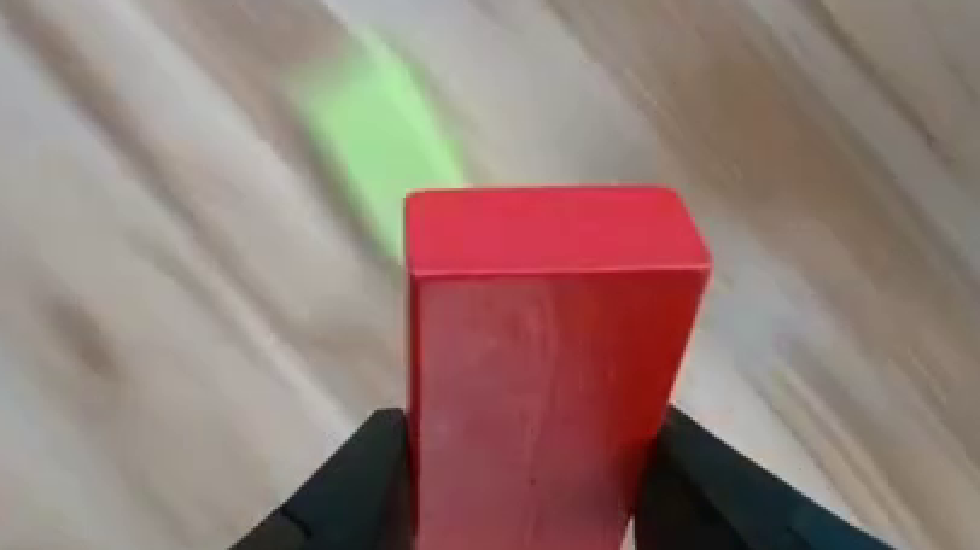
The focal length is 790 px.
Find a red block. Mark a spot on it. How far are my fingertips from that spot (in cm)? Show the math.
Where the fingertips would meet: pixel (515, 440), depth ~ 10.9 cm
Red block: pixel (556, 271), depth ~ 7.5 cm
Forward = object depth - fingertip depth = 7.5 - 10.9 = -3.4 cm
Right of the fingertips ~ 0.1 cm
Down from the fingertips ~ -2.2 cm
Straight-line distance = sqrt(forward**2 + right**2 + down**2) = sqrt((-3.4)**2 + 0.1**2 + (-2.2)**2) = 4.1 cm
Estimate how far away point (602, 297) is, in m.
0.08
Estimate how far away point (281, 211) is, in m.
0.25
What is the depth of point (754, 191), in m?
0.20
